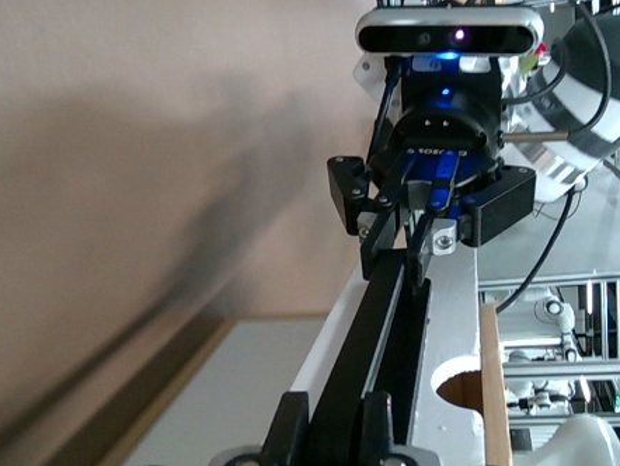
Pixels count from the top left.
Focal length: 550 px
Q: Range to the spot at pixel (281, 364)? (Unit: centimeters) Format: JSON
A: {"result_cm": 35.9}
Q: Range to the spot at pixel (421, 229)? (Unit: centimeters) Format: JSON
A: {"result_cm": 27.1}
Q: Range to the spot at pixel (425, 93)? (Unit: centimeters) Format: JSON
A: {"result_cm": 32.1}
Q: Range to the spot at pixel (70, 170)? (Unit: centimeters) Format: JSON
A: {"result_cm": 28.9}
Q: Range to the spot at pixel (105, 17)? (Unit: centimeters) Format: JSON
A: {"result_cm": 32.4}
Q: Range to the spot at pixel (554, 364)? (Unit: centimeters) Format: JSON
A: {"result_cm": 145.3}
